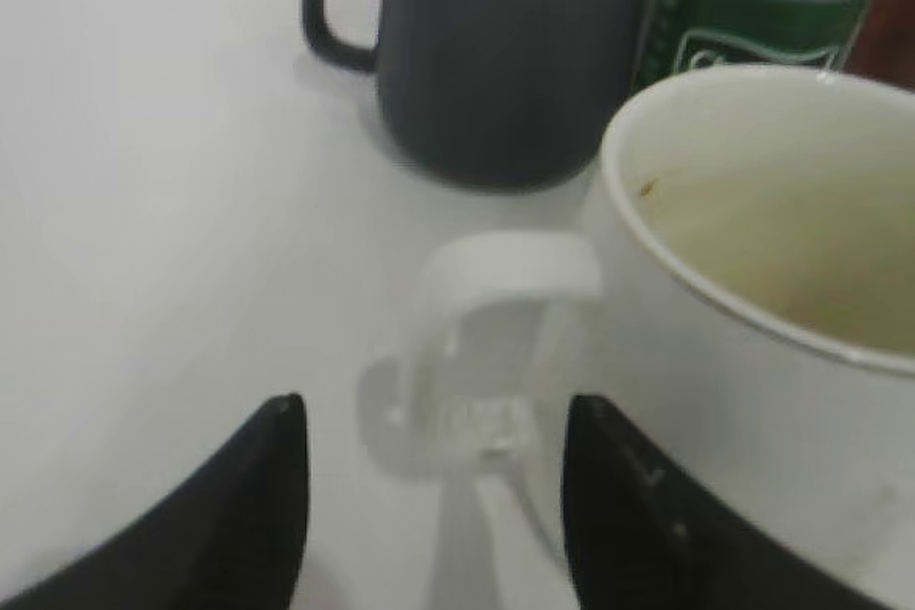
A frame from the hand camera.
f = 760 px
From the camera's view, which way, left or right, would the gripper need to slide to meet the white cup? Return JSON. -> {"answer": "right"}
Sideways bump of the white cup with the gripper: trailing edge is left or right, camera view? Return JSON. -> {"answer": "left"}
